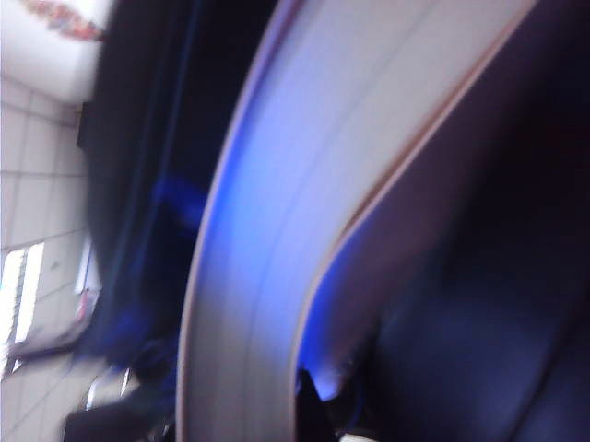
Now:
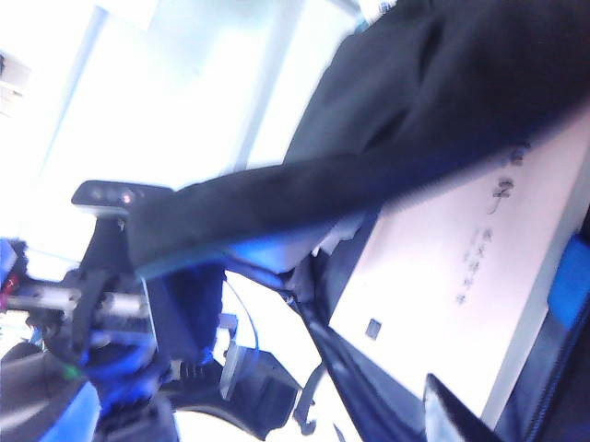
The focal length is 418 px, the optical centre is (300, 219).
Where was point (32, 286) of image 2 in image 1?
moved
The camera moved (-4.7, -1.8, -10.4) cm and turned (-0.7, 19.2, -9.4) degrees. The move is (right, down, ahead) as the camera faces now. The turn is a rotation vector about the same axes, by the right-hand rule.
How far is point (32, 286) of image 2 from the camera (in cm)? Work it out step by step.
In image 1: it moved, so can't triangulate
Estimated depth ~ 23.4 cm
